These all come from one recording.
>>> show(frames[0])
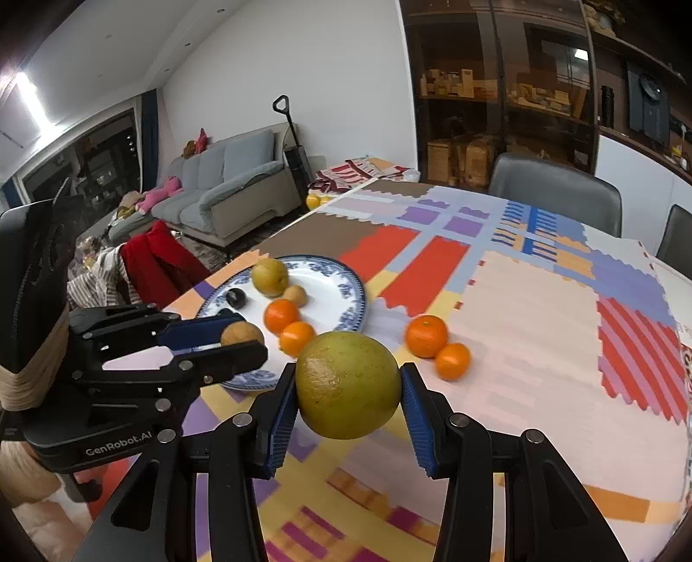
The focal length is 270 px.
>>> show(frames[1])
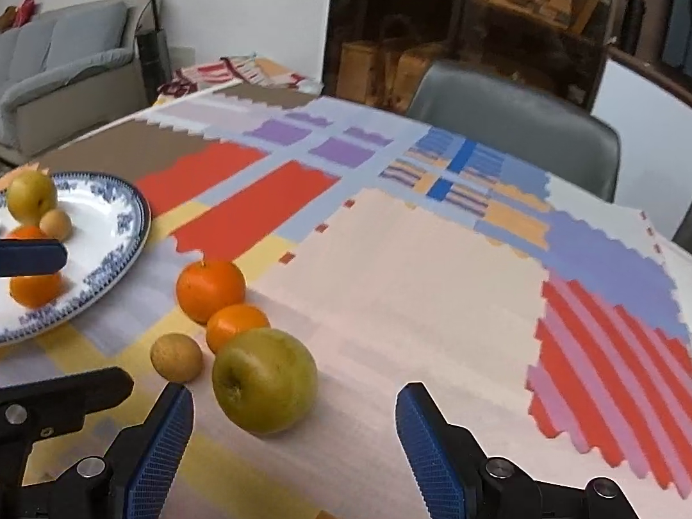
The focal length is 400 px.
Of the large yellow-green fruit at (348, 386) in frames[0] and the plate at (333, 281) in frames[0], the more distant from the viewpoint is the plate.
